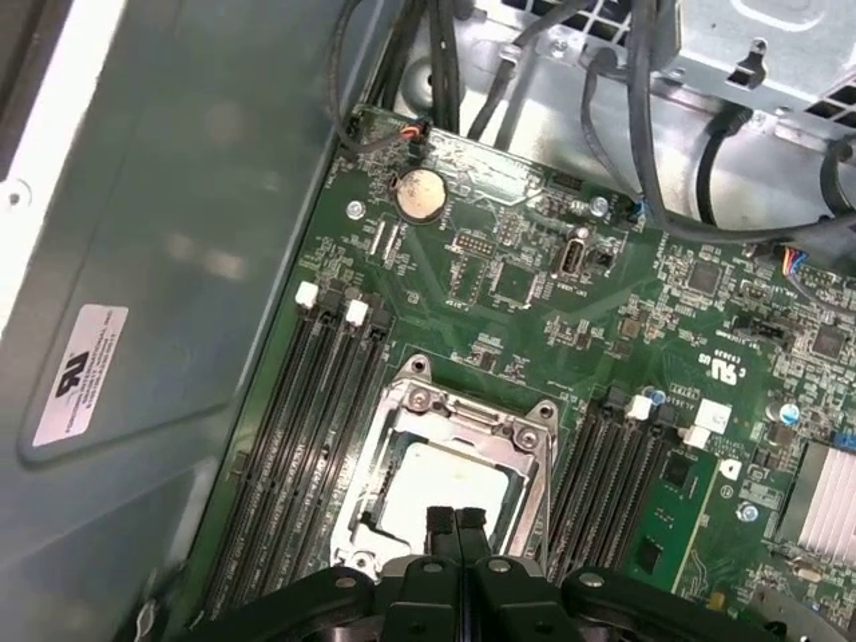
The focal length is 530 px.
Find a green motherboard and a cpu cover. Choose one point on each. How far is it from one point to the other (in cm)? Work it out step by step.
Green motherboard: at (535, 306), depth ≈ 22.0 cm
Cpu cover: at (471, 412), depth ≈ 21.2 cm
Offset in the image plane ≈ 5.0 cm
Depth offset = 22.0 - 21.2 = 0.8 cm
Distance = √(offset in the image plane² + depth offset²) = √(5.0² + 0.8²) = 5.1 cm
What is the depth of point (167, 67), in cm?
10.1
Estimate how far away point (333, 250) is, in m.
0.220
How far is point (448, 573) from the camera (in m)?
0.111
